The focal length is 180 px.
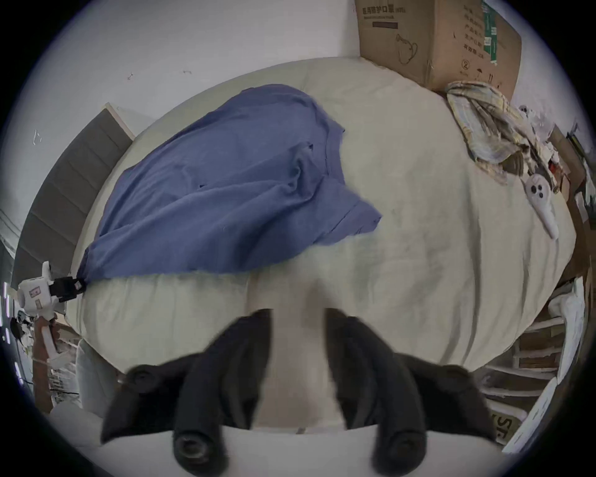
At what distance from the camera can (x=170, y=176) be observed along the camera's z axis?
266 millimetres

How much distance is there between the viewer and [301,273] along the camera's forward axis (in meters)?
0.15

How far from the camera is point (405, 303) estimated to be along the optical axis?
0.12 m

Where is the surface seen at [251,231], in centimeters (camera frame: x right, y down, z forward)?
(-4.4, -0.7, 16.5)

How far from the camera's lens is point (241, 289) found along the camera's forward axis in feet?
0.52

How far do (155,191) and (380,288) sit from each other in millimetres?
389

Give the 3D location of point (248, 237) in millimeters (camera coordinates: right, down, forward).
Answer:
(-47, -2, 165)

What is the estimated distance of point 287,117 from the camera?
10.50 inches

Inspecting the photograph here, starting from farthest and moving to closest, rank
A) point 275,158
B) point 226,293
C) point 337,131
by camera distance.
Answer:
point 337,131 → point 275,158 → point 226,293

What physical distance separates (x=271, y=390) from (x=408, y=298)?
137mm

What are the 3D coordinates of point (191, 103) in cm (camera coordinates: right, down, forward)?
(-49.8, -63.6, 56.5)

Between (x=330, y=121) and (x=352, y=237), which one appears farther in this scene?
(x=330, y=121)

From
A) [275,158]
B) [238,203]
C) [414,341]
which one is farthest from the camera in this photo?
[275,158]

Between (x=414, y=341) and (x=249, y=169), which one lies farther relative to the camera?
(x=249, y=169)

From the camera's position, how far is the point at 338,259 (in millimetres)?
148

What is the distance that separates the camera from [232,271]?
0.527 feet

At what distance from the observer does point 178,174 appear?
0.856ft

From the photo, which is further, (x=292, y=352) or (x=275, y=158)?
(x=275, y=158)

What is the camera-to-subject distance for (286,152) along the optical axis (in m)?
0.21

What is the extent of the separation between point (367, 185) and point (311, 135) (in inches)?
4.69

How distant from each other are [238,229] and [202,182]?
0.428 feet

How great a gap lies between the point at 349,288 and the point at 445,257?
0.10m

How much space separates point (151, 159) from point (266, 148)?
1.286ft
